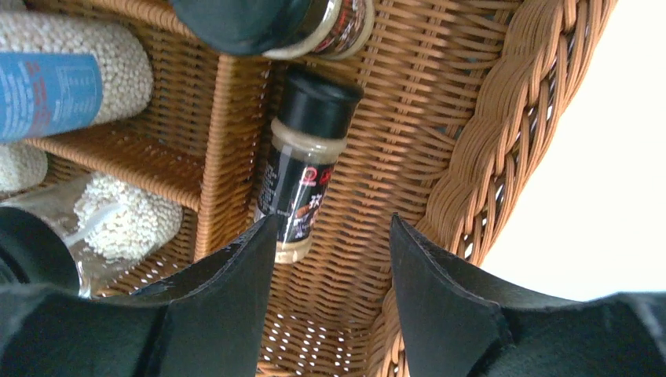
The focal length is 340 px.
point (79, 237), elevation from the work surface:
80 mm
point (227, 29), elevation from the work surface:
111 mm
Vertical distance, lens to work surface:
195 mm
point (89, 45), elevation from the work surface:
41 mm
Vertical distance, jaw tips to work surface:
65 mm
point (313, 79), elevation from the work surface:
42 mm
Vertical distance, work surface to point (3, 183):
33 mm
